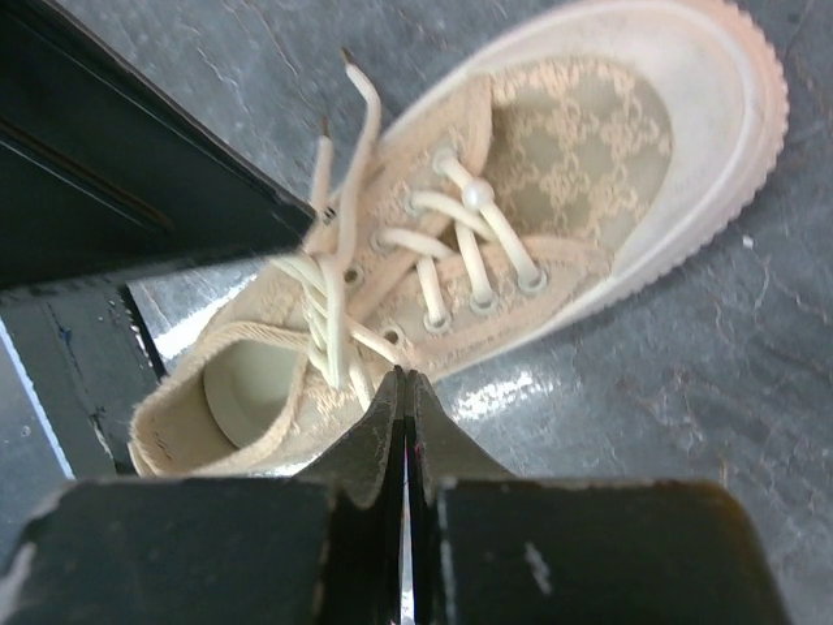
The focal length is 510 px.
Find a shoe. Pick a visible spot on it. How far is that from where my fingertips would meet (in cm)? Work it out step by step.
Where the fingertips would meet: pixel (407, 385), depth ≈ 14.9 cm
Shoe: pixel (588, 150), depth ≈ 15.4 cm
Forward = object depth - fingertip depth = 15.4 - 14.9 = 0.5 cm
Right of the fingertips ≈ 5.5 cm
Down from the fingertips ≈ -7.0 cm
Total distance = √(forward² + right² + down²) = √(0.5² + 5.5² + (-7.0)²) = 8.9 cm
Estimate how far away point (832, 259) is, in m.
0.166
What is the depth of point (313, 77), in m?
0.230
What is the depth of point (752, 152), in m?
0.133
